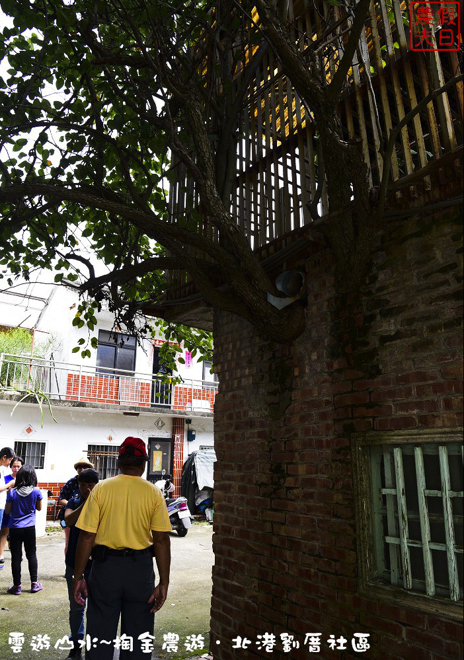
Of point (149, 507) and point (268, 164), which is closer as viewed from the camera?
point (149, 507)

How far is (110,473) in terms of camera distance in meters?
17.4

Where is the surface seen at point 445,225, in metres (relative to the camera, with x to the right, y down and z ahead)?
(1.25, -0.61, 2.86)

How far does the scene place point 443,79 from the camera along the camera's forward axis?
116 inches

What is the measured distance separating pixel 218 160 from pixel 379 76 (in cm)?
175

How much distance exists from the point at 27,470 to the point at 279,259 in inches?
209

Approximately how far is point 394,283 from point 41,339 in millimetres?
16930

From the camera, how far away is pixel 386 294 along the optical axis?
312 cm

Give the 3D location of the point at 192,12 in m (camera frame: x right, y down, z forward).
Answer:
(-0.36, -2.91, 4.47)

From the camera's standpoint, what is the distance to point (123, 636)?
3425mm

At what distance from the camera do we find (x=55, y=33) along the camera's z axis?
3760 mm

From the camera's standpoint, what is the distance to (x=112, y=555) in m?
3.45

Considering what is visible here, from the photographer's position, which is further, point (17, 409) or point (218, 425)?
point (17, 409)

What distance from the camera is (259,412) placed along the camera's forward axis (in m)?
3.94

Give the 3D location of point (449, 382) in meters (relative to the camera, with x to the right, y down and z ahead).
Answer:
(1.19, 0.29, 2.67)

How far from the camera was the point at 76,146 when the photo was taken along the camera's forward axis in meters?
4.76

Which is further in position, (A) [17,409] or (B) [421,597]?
(A) [17,409]

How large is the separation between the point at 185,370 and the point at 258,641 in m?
17.5

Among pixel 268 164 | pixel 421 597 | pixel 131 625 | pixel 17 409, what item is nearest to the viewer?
pixel 421 597

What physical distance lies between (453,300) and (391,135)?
3.19ft

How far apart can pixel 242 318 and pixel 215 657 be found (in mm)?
2770

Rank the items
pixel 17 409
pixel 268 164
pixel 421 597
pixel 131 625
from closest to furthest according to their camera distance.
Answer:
1. pixel 421 597
2. pixel 131 625
3. pixel 268 164
4. pixel 17 409

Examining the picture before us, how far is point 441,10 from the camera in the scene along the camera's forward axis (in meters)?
3.08
